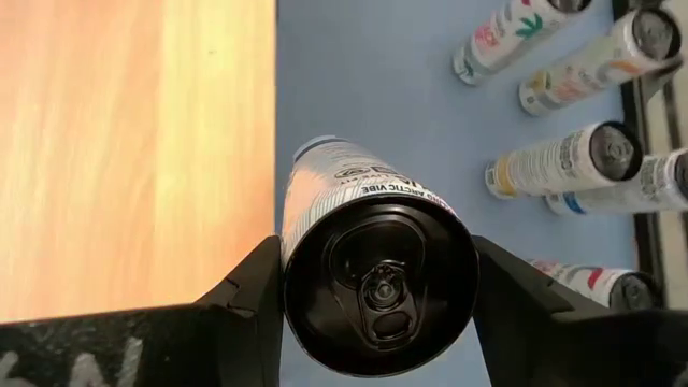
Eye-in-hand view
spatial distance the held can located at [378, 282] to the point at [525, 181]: 33 centimeters.
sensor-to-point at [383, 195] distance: 9 centimeters.
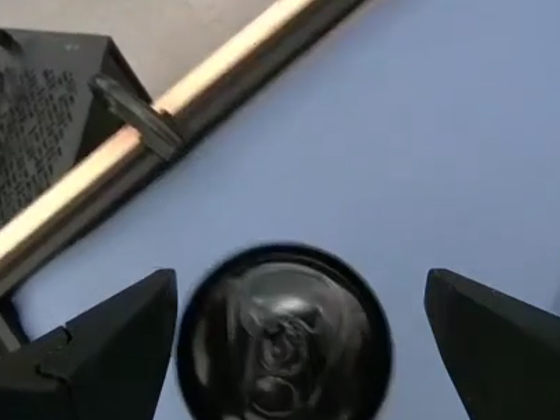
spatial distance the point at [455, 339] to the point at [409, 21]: 33 centimeters.
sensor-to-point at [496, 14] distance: 36 centimeters.
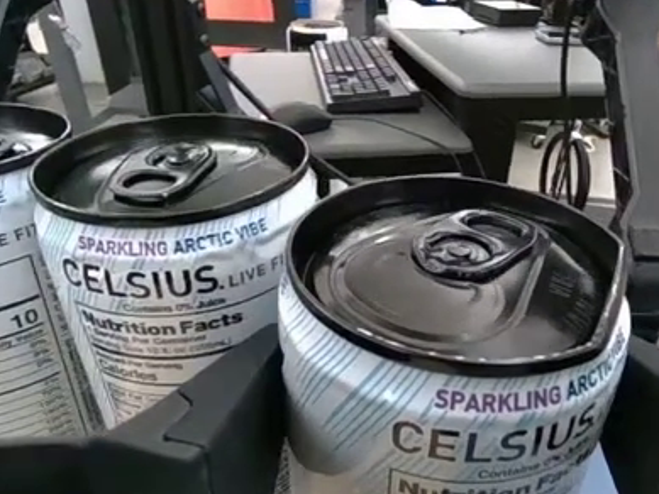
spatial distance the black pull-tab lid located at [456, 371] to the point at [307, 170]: 6 centimeters.
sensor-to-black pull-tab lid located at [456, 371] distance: 7 centimeters.
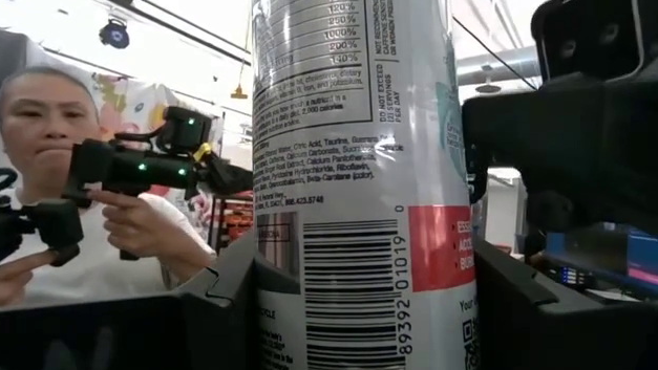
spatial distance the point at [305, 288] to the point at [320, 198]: 2 centimeters.
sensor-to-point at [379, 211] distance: 7 centimeters.
